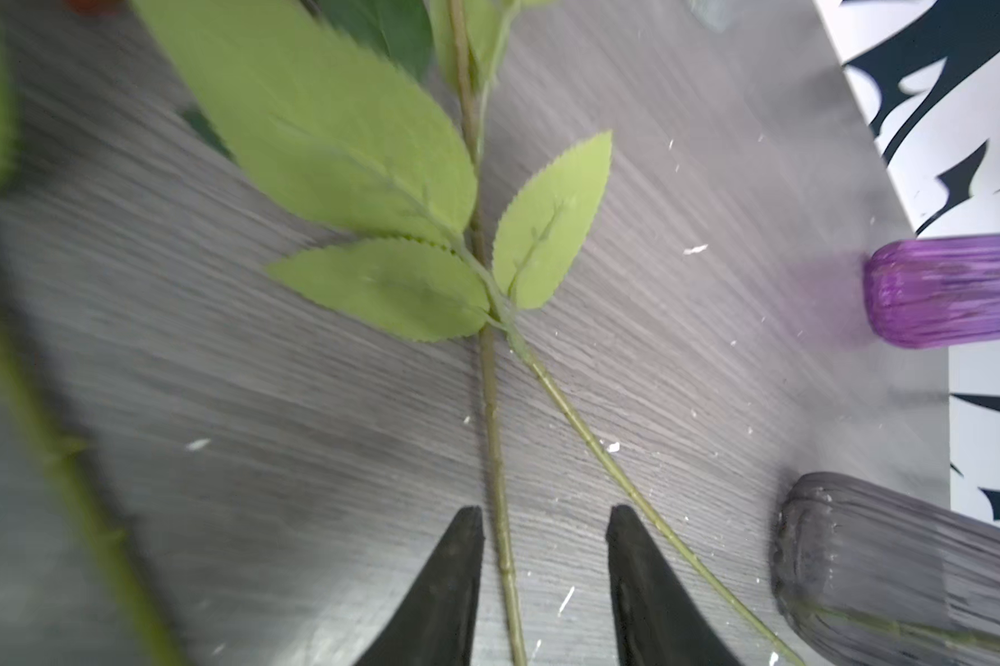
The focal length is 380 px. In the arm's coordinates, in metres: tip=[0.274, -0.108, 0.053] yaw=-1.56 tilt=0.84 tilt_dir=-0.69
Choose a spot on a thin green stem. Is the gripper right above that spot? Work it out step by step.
Thin green stem: pixel (96, 533)
Where the gripper would land: (538, 533)
Offset right in the image ≈ -0.083 m
Offset up in the image ≈ 0.007 m
Image right, in the arm's axes = (cos(yaw), sin(yaw)) = (cos(-1.56), sin(-1.56)) = (0.011, -1.000)
Image up, in the arm's axes = (-sin(yaw), cos(yaw)) = (1.000, 0.011)
Move = offset right × image right + offset up × image up = -0.083 × (0.011, -1.000) + 0.007 × (1.000, 0.011) = (0.006, 0.083) m
Target = tip + move = (0.274, -0.108) + (0.006, 0.083) = (0.280, -0.025) m
Length of the move = √(0.006² + 0.083²) = 0.083 m
Lined up (within 0.02 m)? 0.083 ≥ 0.02, so no
